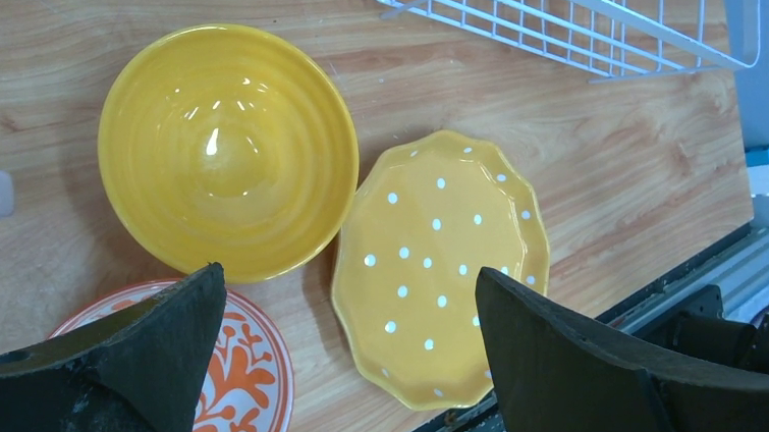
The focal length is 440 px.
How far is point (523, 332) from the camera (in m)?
0.11
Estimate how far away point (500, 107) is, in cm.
36.5
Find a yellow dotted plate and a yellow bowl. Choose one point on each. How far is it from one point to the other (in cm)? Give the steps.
Yellow dotted plate: pixel (443, 219), depth ≈ 32.2 cm
Yellow bowl: pixel (227, 145), depth ≈ 23.9 cm
Difference across the image ≈ 14.0 cm
Depth difference = 32.2 - 23.9 = 8.3 cm
Straight-line distance = sqrt(difference across the image^2 + depth difference^2) = sqrt(14.0^2 + 8.3^2) = 16.3 cm
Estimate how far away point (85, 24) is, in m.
0.23
